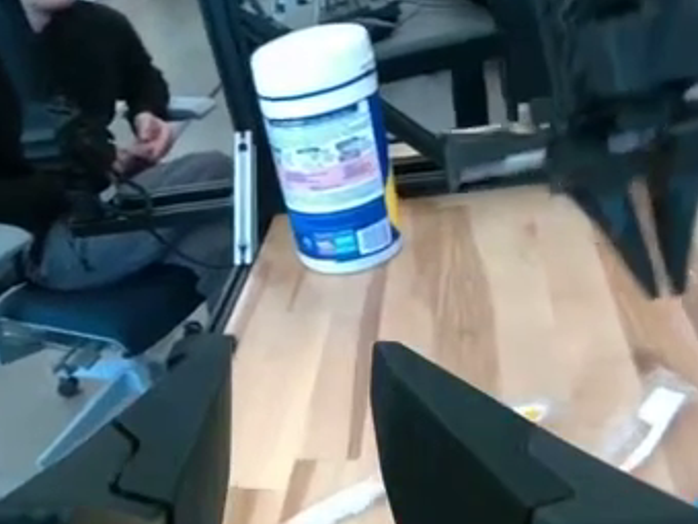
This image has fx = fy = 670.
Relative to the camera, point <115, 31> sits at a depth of 51.9 inches.
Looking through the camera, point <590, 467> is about 2.7 inches away.
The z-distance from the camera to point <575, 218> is 26.1 inches.
